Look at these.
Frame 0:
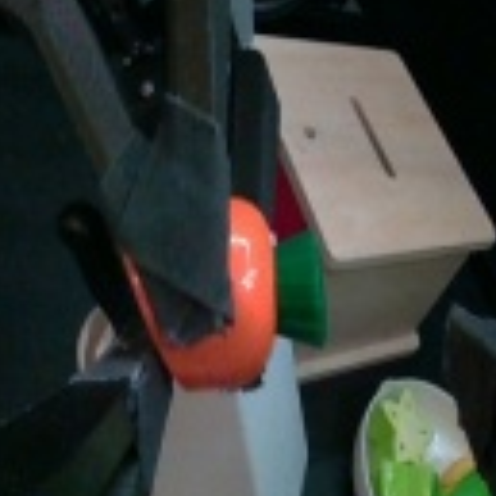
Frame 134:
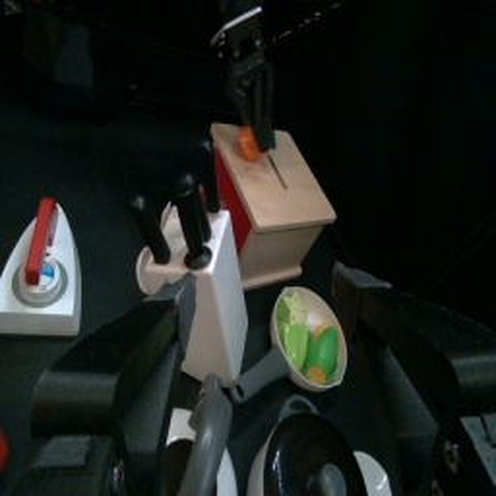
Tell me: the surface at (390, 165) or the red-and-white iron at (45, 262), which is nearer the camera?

red-and-white iron at (45, 262)

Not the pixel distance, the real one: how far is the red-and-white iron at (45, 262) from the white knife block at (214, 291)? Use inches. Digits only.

7.0

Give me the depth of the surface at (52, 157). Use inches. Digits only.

17.0

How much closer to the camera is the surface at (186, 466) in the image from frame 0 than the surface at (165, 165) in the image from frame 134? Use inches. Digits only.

9.1

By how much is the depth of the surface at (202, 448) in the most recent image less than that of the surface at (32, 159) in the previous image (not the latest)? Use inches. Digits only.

9.6

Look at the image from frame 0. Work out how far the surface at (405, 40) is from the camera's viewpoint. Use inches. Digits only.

26.9

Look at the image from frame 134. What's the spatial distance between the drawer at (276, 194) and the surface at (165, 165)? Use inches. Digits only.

8.7

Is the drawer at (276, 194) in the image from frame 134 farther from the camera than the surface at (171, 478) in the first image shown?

yes

